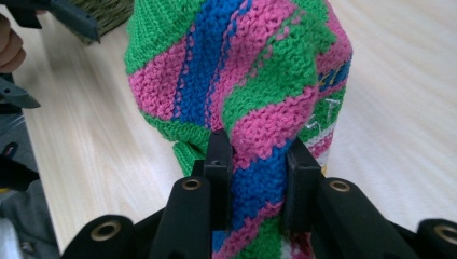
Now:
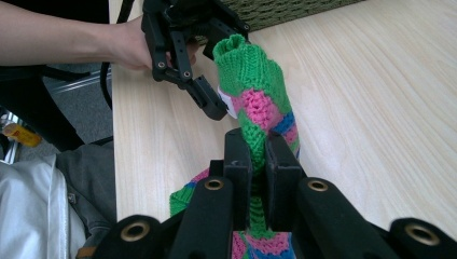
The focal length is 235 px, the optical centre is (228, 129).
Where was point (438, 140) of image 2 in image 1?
[397, 61]
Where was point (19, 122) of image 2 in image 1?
out of view
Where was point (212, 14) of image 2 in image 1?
out of view
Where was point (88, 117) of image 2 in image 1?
hidden
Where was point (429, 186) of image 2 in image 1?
[398, 116]
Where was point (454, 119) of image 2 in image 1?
[409, 30]
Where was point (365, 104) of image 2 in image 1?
hidden
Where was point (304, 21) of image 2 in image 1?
out of view
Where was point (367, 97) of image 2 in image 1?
hidden
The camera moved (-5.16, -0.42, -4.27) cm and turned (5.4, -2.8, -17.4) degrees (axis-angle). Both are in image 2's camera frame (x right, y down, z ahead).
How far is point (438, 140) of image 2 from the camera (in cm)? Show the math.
Match in image 1: (397, 61)
Lens distortion: small
With the camera's turn undone = (397, 61) rotated by (-5.4, 2.8, 17.4) degrees = (422, 138)
Shift in x = 422 − 438 = -16 px
Pixels from centre = 422 − 228 = 194 px
Depth = (focal length × move right − pixels from centre × move ahead) / shift = (235 × (-5.16) − 194 × (-4.27)) / (-16) = (-1212.6 − (-828.38)) / (-16) = -384.22 / (-16) = 24.0 cm
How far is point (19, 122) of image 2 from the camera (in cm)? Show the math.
Match in image 1: out of view, so can't triangulate
Estimated depth ≈ 109.3 cm
